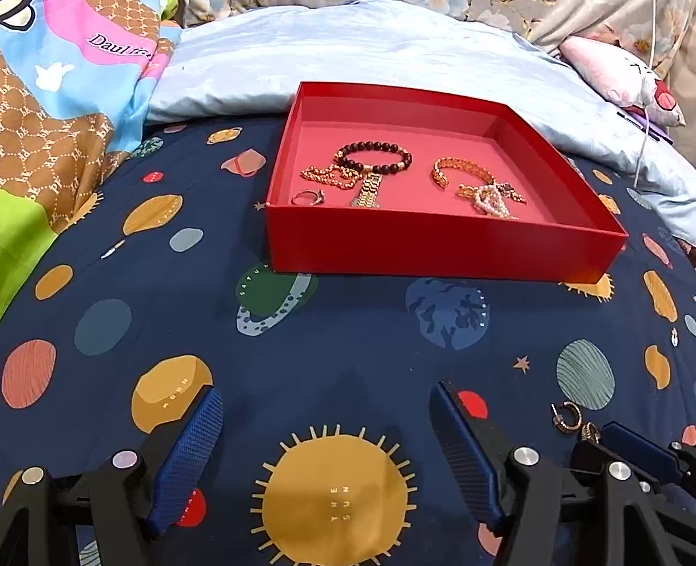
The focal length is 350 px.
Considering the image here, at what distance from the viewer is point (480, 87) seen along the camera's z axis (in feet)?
1.417

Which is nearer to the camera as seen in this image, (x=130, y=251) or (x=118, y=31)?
(x=130, y=251)

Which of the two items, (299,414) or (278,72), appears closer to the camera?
(299,414)

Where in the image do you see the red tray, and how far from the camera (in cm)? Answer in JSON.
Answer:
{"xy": [438, 250], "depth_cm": 19.4}

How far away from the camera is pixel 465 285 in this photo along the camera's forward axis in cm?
20.8

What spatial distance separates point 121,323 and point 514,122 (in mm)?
407

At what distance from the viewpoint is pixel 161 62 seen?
1.302 ft

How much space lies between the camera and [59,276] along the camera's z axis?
19.1 cm

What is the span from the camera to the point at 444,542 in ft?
0.375

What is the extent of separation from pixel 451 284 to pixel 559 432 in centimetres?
10.9

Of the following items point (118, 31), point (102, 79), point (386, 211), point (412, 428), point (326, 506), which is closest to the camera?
point (326, 506)

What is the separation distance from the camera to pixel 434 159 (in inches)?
12.55

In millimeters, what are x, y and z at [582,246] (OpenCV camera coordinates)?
(154, -24, 193)

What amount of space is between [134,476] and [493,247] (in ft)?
0.653

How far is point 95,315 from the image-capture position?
0.572ft

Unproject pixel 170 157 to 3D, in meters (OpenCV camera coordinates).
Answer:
(-0.177, -0.128, 0.306)

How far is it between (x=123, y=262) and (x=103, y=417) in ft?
0.370

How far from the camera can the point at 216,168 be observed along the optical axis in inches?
11.37
